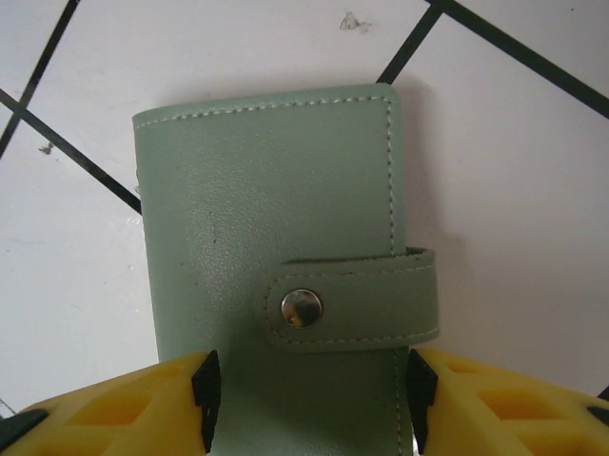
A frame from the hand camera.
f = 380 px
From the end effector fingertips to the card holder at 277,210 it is 1.6 inches.
